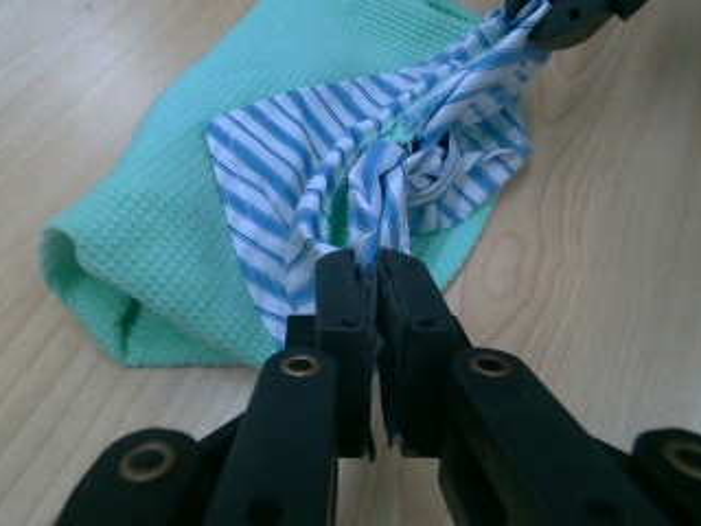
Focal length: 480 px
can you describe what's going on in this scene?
a black gripper at the bottom is holding a bunched-up blue and white striped cloth, and another black gripper has hold of it near the top right. a mint-green textured cloth lies folded underneath, on a light wood-grain surface.

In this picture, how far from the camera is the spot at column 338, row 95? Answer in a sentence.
It's about 17.0 cm away.

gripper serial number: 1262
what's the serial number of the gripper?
1262

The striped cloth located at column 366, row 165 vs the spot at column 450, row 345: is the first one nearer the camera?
No.

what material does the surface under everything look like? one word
wood

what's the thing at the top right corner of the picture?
part of a black gripper

